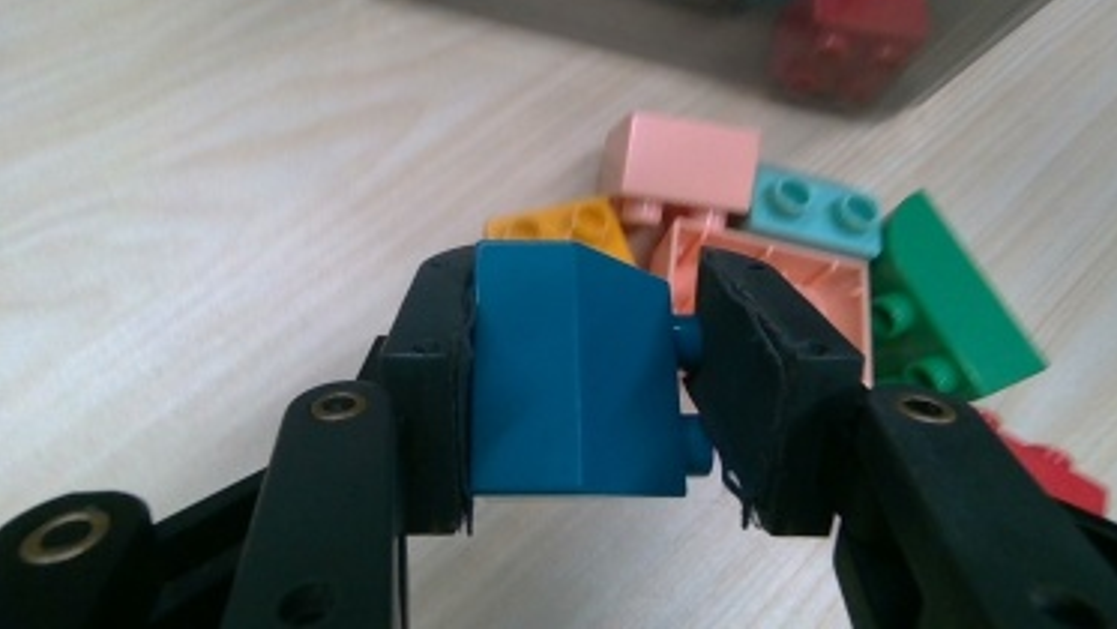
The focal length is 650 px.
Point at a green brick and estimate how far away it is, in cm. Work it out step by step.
Pixel: (947, 336)
Opposite edges: (881, 258), (981, 396)
Apparent size = √((981 - 881)² + (396 - 258)²) = 170 px
Actual size ≈ 3.6 cm
Depth = focal length · actual size / apparent size = 650 · 3.6 / 170 = 13.8 cm
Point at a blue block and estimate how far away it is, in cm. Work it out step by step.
Pixel: (816, 214)
Opposite edges: (757, 198), (879, 228)
Apparent size = √((879 - 757)² + (228 - 198)²) = 126 px
Actual size ≈ 2.9 cm
Depth = focal length · actual size / apparent size = 650 · 2.9 / 126 = 15.0 cm
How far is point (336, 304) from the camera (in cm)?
16.2
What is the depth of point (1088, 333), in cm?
18.3
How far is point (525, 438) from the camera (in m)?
0.083
